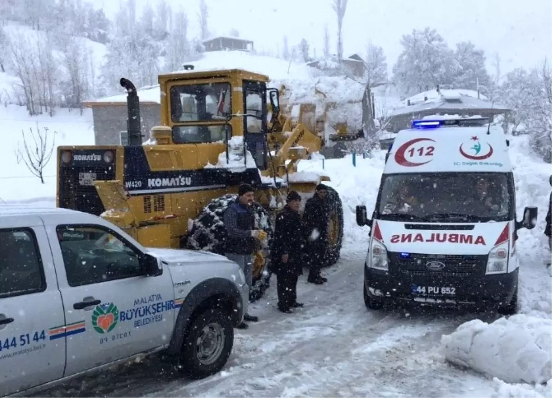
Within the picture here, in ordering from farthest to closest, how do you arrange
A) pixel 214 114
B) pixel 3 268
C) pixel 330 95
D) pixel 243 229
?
1. pixel 330 95
2. pixel 214 114
3. pixel 243 229
4. pixel 3 268

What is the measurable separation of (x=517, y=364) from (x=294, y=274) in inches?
129

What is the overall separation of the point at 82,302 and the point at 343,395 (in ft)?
7.85

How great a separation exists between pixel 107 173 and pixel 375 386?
417 centimetres

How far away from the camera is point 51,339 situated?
12.6 ft

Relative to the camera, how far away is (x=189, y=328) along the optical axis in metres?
5.02

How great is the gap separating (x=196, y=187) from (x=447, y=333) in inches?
155

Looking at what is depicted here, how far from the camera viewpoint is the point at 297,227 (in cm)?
752

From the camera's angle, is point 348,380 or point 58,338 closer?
point 58,338

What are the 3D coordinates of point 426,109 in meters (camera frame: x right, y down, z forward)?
(11.31, -6.77, 41.34)

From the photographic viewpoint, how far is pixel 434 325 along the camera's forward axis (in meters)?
6.71

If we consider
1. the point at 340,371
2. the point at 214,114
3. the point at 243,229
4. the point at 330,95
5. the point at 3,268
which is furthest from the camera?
the point at 330,95

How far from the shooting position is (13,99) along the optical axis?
165 feet

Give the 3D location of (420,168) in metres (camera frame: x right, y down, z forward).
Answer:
(2.06, -0.43, 7.80)

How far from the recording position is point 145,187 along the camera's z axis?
7.18 m

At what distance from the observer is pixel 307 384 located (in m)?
5.08

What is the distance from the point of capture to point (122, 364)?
15.1ft

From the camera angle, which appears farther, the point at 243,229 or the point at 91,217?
the point at 243,229

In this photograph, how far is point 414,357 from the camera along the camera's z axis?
5.71 metres

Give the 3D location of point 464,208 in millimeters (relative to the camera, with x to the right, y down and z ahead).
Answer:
(2488, 131, 7250)

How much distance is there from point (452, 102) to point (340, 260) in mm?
36617

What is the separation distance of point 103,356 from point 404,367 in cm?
291

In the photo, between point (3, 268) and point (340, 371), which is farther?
point (340, 371)
